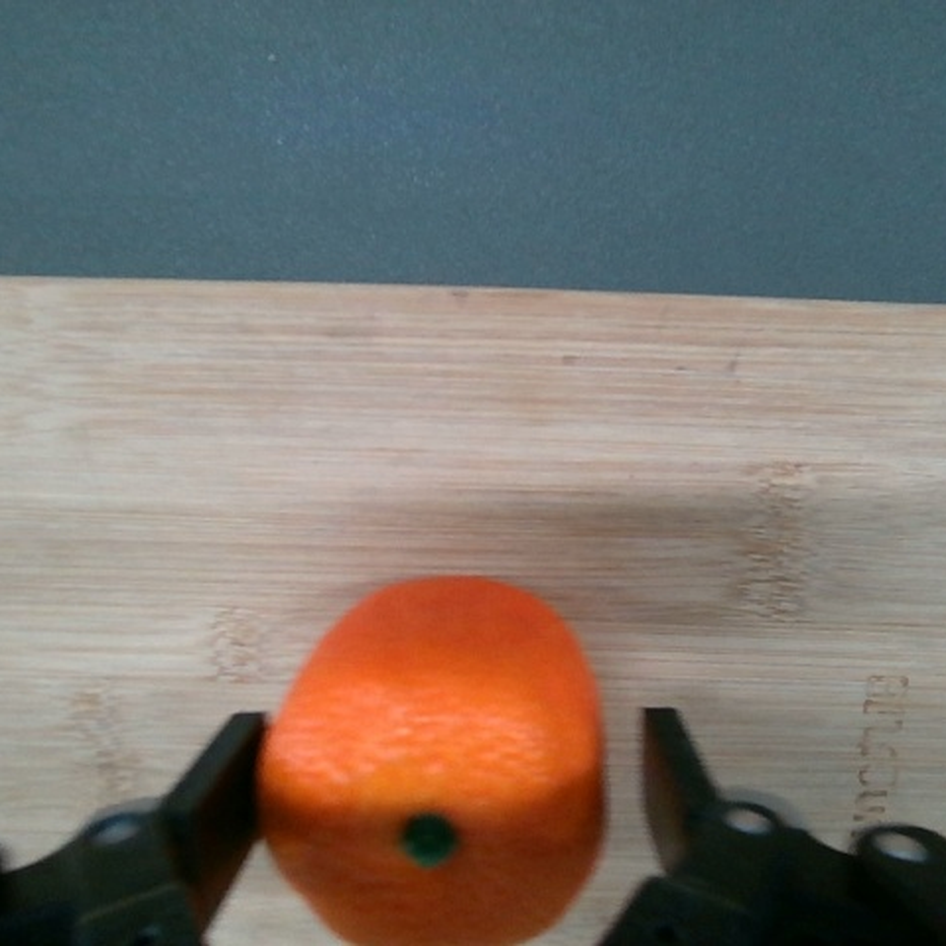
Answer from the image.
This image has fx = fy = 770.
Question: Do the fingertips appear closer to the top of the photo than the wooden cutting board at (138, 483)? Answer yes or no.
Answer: no

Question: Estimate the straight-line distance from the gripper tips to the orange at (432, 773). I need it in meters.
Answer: 0.049 m

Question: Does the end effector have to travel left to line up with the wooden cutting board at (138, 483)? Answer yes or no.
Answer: yes

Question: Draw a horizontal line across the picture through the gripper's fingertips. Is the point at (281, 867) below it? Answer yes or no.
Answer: yes

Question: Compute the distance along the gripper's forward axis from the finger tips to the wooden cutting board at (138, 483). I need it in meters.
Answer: 0.011 m

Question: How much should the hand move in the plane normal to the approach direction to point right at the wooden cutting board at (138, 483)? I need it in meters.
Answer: left 0.072 m; up 0.061 m

